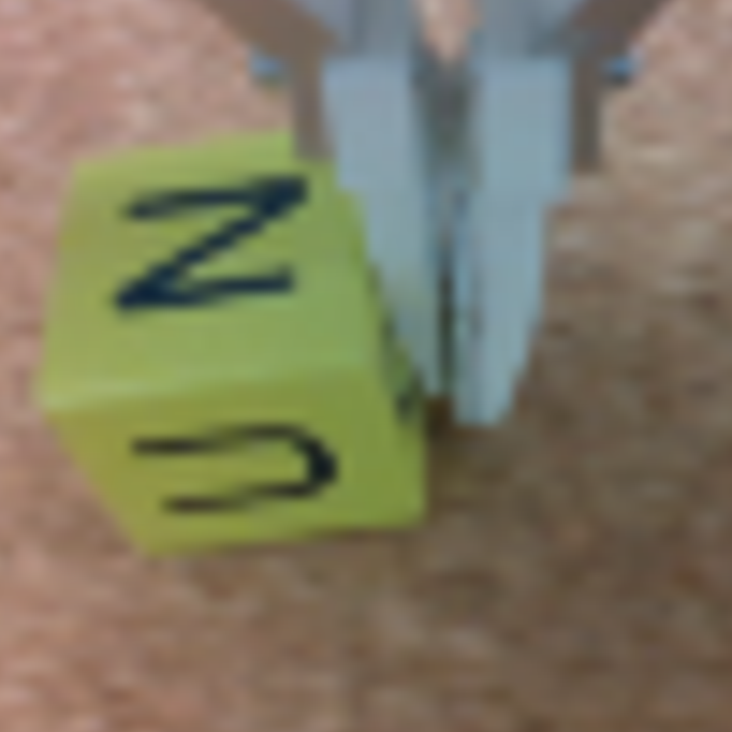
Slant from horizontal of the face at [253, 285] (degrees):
1°
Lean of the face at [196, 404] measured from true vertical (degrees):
0°
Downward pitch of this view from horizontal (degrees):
55°
